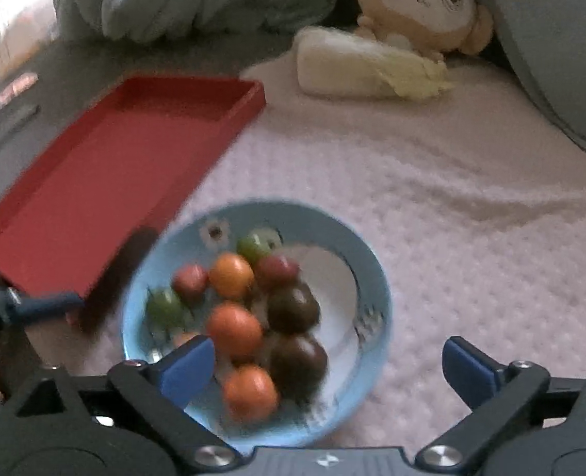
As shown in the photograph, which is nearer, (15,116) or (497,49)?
(497,49)

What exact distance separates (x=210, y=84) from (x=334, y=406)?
401 millimetres

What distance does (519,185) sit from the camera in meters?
0.34

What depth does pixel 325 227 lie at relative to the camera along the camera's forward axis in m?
0.31

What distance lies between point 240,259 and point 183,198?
0.11 m

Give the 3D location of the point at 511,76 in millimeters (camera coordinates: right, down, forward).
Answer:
(317, -244, 469)

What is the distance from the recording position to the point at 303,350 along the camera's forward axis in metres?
0.24

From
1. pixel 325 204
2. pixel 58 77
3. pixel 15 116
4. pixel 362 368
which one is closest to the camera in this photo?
pixel 362 368

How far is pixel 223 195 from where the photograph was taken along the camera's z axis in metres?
0.37

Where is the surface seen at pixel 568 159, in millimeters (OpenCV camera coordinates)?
(323, -97, 365)

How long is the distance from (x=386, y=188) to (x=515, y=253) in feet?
0.45

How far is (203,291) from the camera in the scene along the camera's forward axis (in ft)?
0.98

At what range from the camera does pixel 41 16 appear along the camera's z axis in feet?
3.97

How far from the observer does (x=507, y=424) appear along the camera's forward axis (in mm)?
60

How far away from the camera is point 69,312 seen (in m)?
0.22

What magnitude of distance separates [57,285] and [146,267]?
0.12 m

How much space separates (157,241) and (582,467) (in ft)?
1.14

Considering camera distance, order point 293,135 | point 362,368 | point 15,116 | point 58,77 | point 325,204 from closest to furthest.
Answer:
1. point 362,368
2. point 325,204
3. point 293,135
4. point 15,116
5. point 58,77

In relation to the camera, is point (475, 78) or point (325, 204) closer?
point (325, 204)

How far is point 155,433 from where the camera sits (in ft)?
0.21

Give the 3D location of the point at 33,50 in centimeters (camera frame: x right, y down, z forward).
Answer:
(-121.6, -86.0, 132.1)

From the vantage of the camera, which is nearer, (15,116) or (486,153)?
(486,153)

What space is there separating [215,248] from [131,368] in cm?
24.8
